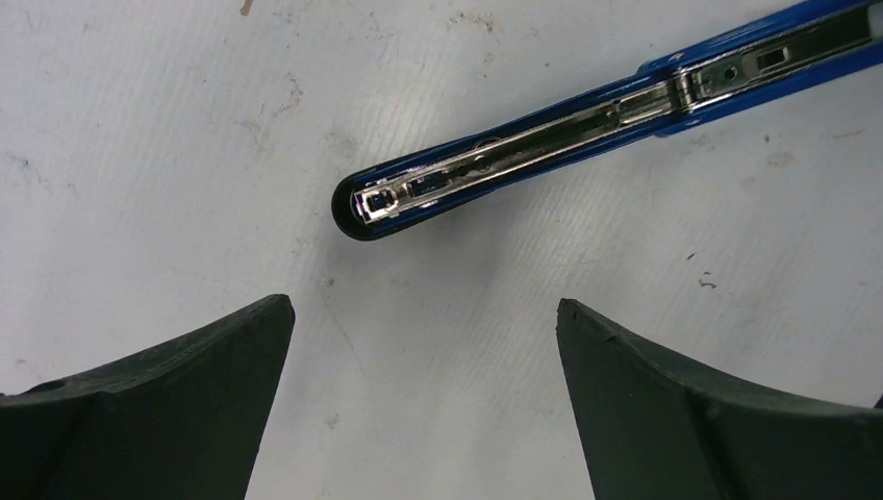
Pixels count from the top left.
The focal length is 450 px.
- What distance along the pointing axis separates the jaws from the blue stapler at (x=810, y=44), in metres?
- Close to 0.090 m.
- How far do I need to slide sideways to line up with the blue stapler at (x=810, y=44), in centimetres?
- I'd say 14.6 cm to the right.
